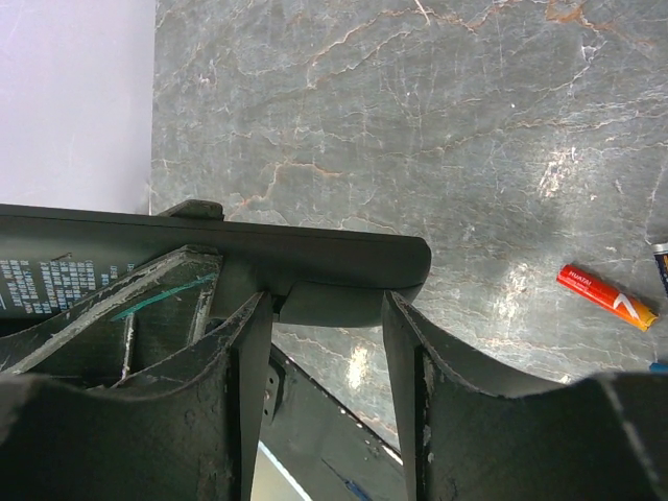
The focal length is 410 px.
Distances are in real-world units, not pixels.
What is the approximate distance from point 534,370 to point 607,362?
0.04 meters

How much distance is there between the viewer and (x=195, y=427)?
0.206 ft

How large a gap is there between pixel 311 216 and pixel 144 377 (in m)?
0.27

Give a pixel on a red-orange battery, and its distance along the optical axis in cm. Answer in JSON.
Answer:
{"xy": [605, 294], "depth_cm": 19.0}

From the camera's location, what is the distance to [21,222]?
11.4 cm

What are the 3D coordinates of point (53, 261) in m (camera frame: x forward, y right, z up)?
(0.119, -0.082, -0.003)

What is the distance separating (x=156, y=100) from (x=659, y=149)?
525mm

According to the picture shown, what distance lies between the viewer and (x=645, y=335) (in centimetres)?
18.8

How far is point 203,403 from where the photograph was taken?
0.07 metres

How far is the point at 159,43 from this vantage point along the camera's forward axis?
19.45 inches

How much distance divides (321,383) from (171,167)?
1.092 feet

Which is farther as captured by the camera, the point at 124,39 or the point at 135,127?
the point at 135,127

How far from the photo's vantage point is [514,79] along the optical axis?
0.703 feet

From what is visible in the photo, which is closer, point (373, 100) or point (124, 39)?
point (373, 100)

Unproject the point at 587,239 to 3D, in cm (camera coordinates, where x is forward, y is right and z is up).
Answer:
(20.0, 12.6, 0.6)

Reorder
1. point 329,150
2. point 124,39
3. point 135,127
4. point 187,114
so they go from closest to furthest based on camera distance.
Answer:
point 329,150 → point 187,114 → point 124,39 → point 135,127

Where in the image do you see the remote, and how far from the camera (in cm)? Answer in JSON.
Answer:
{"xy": [261, 256], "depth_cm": 13.9}

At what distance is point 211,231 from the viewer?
0.438 ft

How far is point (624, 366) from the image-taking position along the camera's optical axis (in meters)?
0.20
